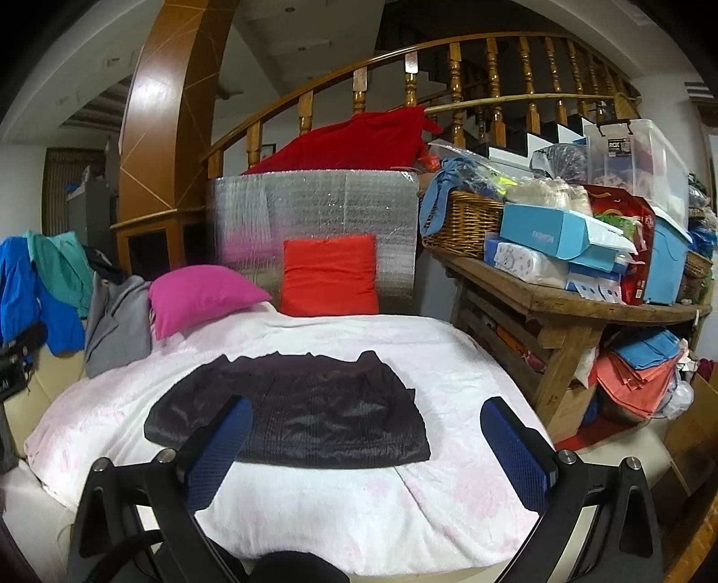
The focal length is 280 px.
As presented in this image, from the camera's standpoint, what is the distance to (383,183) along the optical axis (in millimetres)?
1113

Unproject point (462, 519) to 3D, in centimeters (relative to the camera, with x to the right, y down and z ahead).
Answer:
(14.6, 30.1, 30.3)

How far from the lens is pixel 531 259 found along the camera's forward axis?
21.43 inches

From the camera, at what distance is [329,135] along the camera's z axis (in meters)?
1.048

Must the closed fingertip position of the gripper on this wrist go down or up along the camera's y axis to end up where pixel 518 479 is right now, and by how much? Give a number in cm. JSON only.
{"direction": "down", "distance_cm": 2.1}

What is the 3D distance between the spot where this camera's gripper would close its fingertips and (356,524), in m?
0.311

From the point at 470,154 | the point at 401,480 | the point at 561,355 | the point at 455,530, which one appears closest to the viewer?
the point at 455,530

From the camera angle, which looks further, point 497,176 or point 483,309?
point 483,309

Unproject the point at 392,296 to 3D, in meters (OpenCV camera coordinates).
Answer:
(0.139, -0.089, 1.322)

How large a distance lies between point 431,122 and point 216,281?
115.7cm

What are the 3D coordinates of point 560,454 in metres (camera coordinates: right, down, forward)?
(0.063, 0.045, 0.063)

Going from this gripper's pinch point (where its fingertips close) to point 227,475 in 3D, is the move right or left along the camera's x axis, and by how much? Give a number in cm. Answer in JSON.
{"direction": "left", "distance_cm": 22.5}

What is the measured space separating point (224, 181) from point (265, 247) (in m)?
0.390

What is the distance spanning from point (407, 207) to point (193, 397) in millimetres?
1089

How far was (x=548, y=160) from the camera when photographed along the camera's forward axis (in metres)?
0.847

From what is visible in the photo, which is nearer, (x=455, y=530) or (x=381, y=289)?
(x=455, y=530)

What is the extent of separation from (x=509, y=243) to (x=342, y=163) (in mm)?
820

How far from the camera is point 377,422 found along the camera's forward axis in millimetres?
430

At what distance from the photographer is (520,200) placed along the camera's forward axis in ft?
2.179

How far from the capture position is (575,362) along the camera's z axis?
0.594 meters

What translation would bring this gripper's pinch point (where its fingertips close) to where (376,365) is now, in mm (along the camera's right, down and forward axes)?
(28, 77, 479)

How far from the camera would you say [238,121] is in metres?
3.091

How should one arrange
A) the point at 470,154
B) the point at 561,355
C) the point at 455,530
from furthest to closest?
1. the point at 470,154
2. the point at 561,355
3. the point at 455,530

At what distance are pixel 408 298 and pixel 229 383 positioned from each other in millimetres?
986

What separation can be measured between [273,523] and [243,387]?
10.67 inches

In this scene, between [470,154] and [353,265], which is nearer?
[470,154]

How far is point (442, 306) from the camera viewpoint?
1.386 meters
